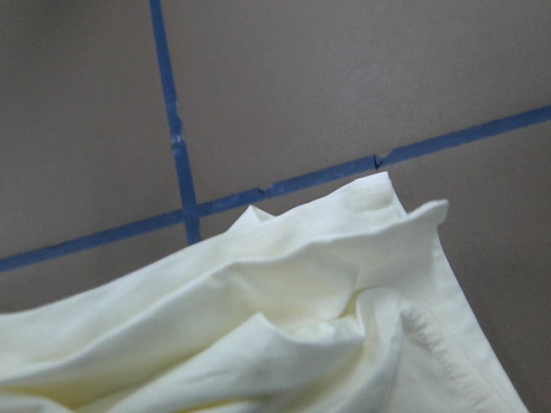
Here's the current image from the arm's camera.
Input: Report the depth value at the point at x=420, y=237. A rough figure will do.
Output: approximately 0.23 metres
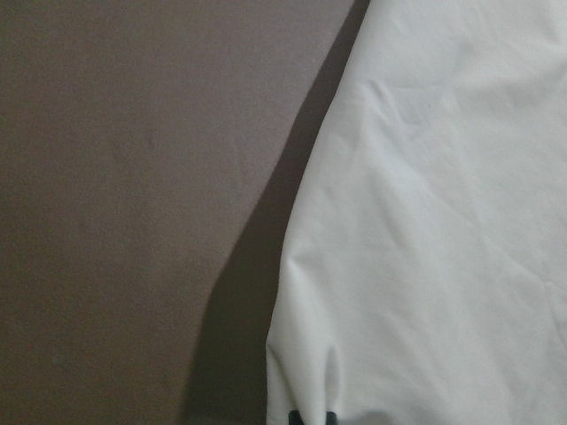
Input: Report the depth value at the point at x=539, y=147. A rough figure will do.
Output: approximately 0.28 metres
